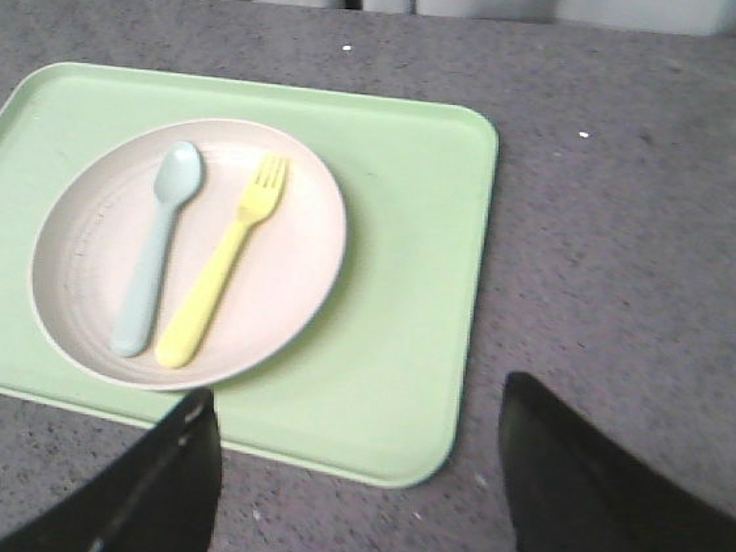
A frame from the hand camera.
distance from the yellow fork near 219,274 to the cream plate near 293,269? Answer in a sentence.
The distance from the yellow fork near 219,274 to the cream plate near 293,269 is 47 millimetres.
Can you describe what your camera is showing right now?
A round, pale plate holding a spoon and a fork sits on a light green tray on a dark speckled surface, with two dark gripper fingers at the bottom edge.
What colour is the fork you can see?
Pale yellow
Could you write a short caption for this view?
Pastel cutlery resting on a plate on a tray.
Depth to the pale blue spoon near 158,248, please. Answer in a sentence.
The z-distance from the camera to the pale blue spoon near 158,248 is 426 millimetres.
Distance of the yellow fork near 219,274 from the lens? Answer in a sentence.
The yellow fork near 219,274 appears at a camera distance of 408 millimetres.
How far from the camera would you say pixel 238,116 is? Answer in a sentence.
Pixel 238,116 is at a depth of 492 millimetres.
